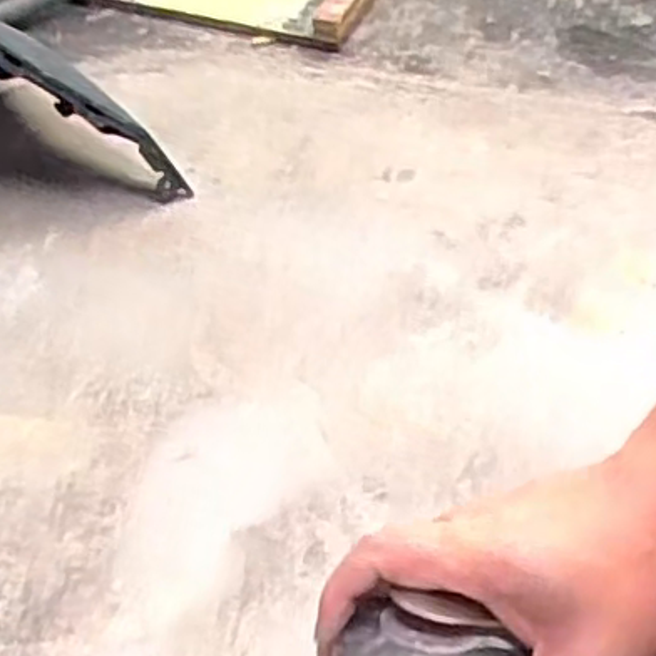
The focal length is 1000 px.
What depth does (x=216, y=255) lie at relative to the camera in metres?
0.927

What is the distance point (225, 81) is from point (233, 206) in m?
0.330

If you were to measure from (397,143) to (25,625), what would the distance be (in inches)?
24.89

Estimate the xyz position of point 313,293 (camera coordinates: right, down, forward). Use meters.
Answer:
(-0.012, -0.030, 0.870)

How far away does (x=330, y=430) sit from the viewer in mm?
742

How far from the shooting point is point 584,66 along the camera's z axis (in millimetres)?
1230

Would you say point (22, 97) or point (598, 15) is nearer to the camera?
point (22, 97)

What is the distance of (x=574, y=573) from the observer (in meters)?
0.331

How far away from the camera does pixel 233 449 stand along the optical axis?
732 mm

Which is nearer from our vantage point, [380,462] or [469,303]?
[380,462]

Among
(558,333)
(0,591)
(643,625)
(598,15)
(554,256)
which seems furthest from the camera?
(598,15)

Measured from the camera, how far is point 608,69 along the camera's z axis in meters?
1.220

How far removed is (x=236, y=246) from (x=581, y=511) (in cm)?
62.7

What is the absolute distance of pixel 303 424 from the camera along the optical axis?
74.9 cm

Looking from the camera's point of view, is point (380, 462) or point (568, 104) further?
point (568, 104)

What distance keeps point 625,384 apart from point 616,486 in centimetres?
43.5

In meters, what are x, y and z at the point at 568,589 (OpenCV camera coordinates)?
(0.078, 0.085, 0.329)

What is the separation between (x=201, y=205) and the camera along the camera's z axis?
995 mm

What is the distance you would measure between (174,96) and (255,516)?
67.8 centimetres

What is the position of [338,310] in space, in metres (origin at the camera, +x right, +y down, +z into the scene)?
(0.009, -0.015, 0.850)

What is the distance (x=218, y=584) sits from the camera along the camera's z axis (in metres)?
0.638

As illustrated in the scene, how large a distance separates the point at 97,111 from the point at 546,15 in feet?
2.172

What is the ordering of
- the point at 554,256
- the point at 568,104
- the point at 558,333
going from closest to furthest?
the point at 558,333
the point at 554,256
the point at 568,104
